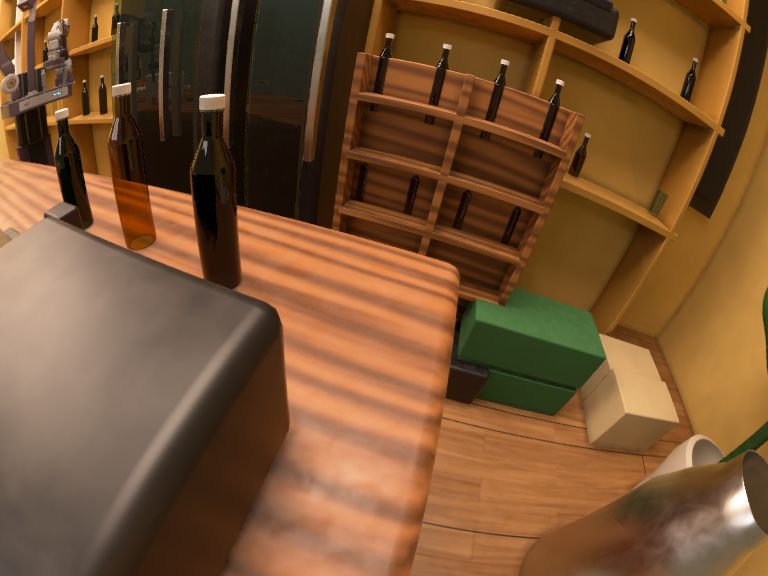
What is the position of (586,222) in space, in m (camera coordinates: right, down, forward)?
(1.104, -0.357, 1.537)

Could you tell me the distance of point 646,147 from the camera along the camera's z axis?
1.20 m

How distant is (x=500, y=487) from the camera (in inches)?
43.28

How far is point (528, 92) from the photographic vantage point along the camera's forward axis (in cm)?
112.1

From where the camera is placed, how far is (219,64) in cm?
103.5

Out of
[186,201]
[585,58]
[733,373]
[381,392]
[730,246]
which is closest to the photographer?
[381,392]

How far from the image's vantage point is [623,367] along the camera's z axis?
1363mm

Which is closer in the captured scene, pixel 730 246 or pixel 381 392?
pixel 381 392

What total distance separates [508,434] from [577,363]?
0.44m

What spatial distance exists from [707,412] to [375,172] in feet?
8.17

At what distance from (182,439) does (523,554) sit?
133.7cm

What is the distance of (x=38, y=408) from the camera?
0.10 meters

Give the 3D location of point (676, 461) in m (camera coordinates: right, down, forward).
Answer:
(1.192, 0.707, 0.826)

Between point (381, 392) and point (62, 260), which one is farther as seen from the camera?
point (381, 392)

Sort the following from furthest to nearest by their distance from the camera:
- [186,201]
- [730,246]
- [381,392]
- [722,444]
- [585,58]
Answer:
[730,246] → [722,444] → [585,58] → [186,201] → [381,392]

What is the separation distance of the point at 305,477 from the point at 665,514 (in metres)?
0.82

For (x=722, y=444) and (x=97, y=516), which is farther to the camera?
(x=722, y=444)

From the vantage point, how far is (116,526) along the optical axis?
80 millimetres

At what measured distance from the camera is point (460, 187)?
114.7 centimetres

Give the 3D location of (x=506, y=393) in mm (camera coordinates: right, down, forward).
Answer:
(559, 481, 1378)

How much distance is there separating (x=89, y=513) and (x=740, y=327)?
8.729 feet

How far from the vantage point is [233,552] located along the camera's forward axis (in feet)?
0.66

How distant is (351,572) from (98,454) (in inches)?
9.04
